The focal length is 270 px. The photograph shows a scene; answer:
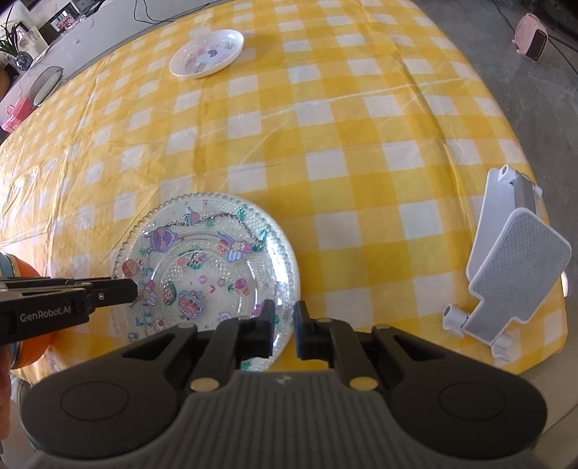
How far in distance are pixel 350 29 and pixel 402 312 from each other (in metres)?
0.321

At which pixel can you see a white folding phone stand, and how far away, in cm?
(513, 260), 12.3 cm

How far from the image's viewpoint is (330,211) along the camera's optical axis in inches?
7.76

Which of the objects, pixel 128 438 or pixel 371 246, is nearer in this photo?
pixel 128 438

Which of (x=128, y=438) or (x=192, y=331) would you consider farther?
(x=192, y=331)

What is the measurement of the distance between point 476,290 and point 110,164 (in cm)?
36.3

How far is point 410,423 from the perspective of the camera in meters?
0.041

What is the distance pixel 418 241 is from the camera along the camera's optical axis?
0.592 ft

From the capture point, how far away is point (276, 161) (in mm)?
215

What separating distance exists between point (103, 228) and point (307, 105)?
0.235 m

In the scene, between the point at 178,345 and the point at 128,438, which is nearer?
the point at 128,438

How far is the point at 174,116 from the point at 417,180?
0.246 meters

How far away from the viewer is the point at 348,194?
0.649 ft

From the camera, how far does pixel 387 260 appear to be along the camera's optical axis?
7.13 inches

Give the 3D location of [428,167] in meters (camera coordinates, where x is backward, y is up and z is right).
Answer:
(-0.193, 0.061, 0.116)

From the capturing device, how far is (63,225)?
0.810 ft

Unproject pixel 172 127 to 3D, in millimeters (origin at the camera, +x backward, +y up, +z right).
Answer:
(-248, 120, -117)

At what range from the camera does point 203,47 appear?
281 mm
